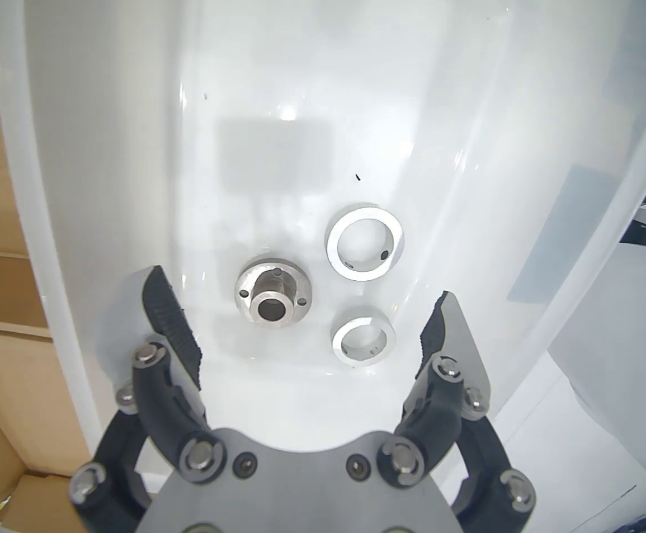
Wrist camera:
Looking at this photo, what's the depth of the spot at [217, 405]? 24.2 centimetres
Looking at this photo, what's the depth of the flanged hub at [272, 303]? 18.1 centimetres
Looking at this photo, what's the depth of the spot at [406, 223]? 18.8 centimetres
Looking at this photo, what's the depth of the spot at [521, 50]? 15.2 centimetres
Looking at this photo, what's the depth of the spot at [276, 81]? 14.6 centimetres
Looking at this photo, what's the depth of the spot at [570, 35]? 15.0 centimetres
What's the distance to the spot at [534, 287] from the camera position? 22.2 centimetres
